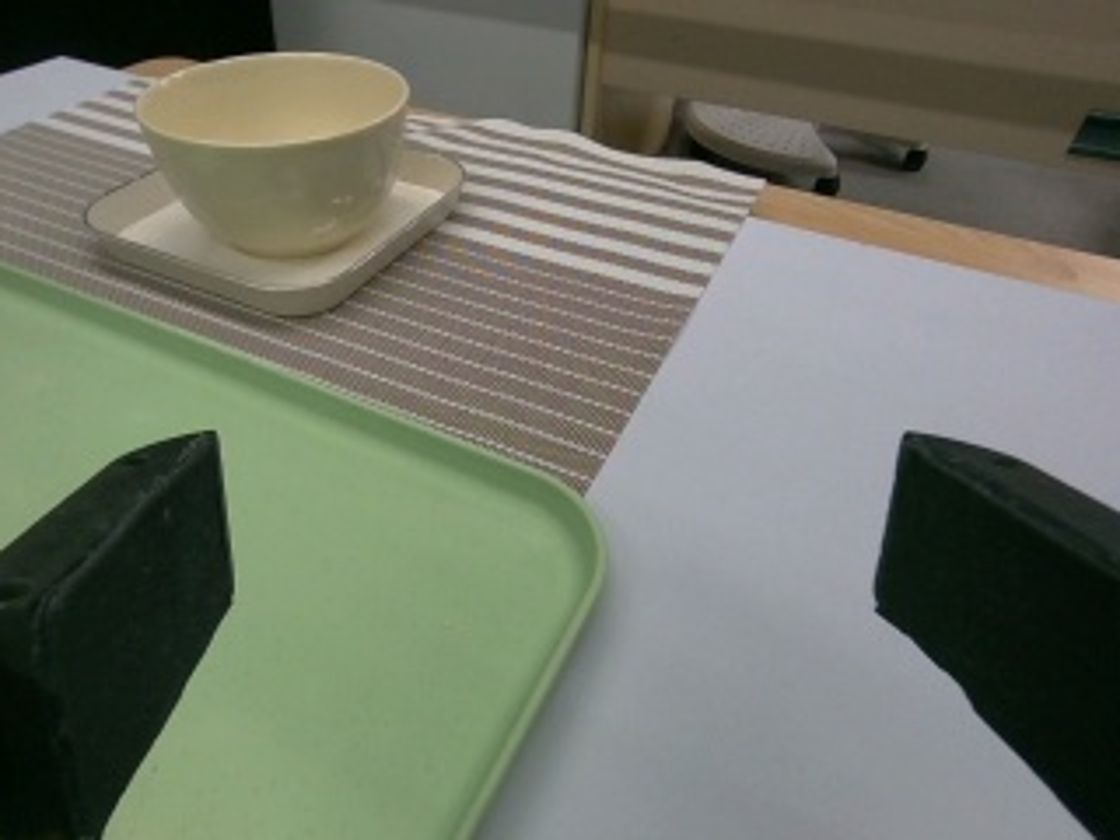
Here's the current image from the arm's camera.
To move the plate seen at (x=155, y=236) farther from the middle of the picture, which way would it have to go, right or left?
Left
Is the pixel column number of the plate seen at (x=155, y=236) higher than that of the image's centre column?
No
